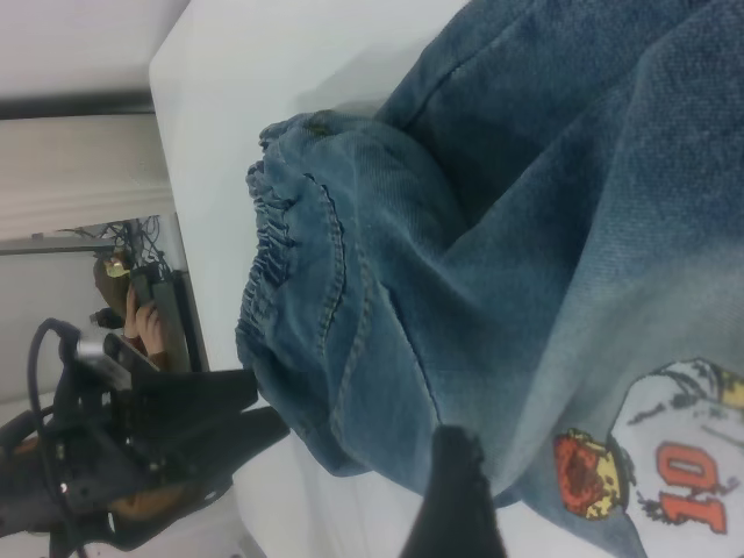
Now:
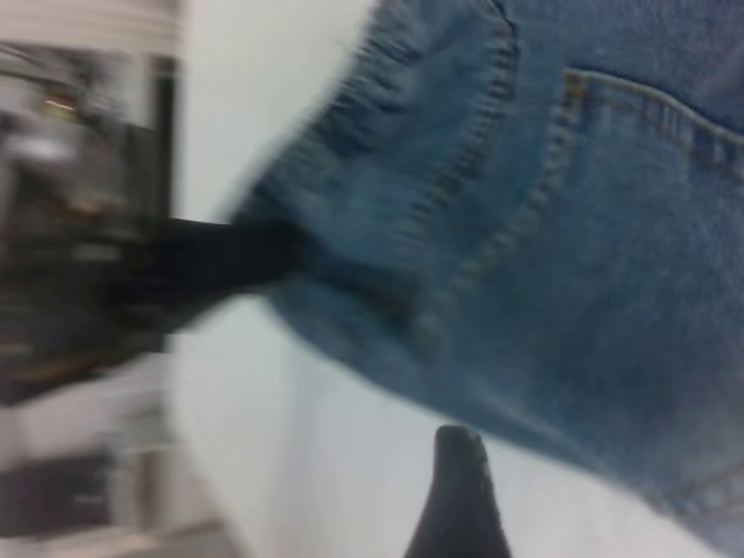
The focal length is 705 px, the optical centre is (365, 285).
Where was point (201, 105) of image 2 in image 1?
[195, 251]
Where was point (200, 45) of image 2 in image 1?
[185, 205]
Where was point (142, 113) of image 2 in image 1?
[180, 259]
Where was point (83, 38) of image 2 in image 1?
[103, 218]
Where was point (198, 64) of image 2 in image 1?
[187, 220]
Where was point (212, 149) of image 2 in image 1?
[208, 284]
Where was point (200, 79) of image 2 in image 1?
[190, 231]
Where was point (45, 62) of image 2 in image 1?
[99, 232]
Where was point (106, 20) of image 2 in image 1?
[117, 199]
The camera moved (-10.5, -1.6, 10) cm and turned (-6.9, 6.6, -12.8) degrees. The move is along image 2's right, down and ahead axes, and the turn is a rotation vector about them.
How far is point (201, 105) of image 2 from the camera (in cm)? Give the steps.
Same point in image 1: (195, 251)
Lens distortion: small
Without the rotation = (195, 251) rotated by (6.9, -6.6, 12.8) degrees = (125, 115)
Shift in x = 125 - 201 = -76 px
Pixels from centre = 125 - 365 = -240 px
Depth = (focal length * move right - pixels from centre * move ahead) / shift = (705 * (-10.5) - (-240) * 10) / (-76) = (-7402.5 - (-2400)) / (-76) = -5002.5 / (-76) = 65.8 cm
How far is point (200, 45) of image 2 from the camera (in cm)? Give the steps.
Same point in image 1: (185, 205)
Lens distortion: small
Without the rotation = (185, 205) rotated by (6.9, -6.6, 12.8) degrees = (124, 63)
Shift in x = 124 - 200 = -76 px
Pixels from centre = 124 - 365 = -241 px
Depth = (focal length * move right - pixels from centre * move ahead) / shift = (705 * (-10.5) - (-241) * 10) / (-76) = (-7402.5 - (-2410)) / (-76) = -4992.5 / (-76) = 65.7 cm
